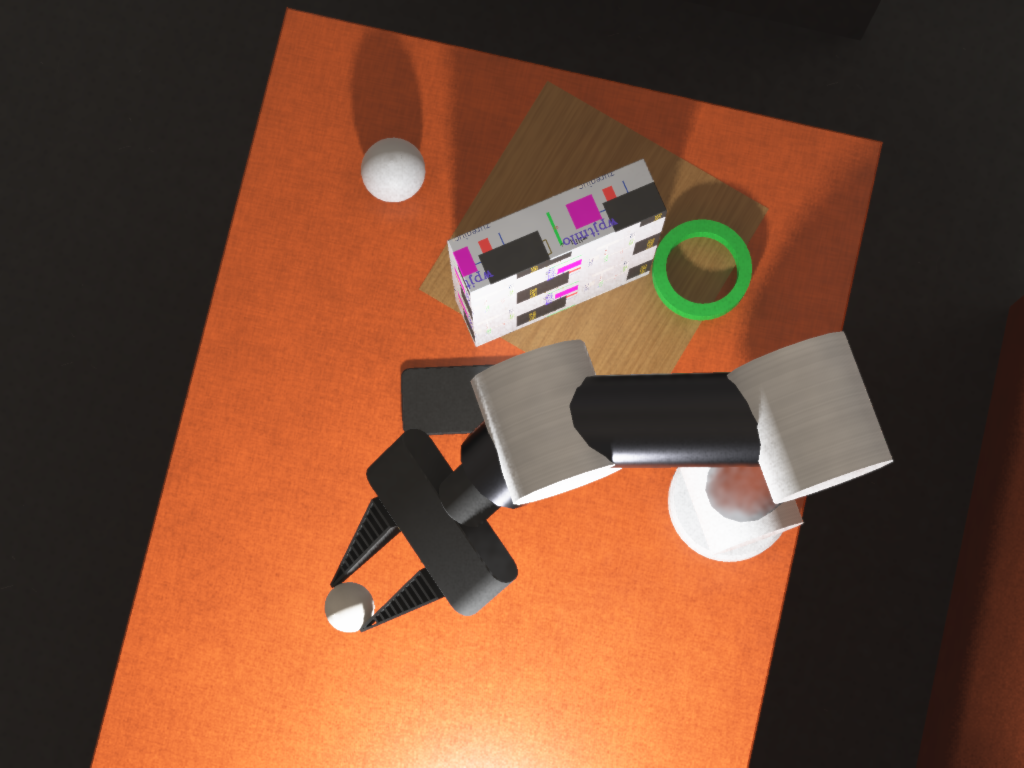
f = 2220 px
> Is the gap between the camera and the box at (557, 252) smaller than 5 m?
yes
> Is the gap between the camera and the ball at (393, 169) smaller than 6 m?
yes
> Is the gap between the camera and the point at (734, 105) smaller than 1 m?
no
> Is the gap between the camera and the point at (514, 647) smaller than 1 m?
no
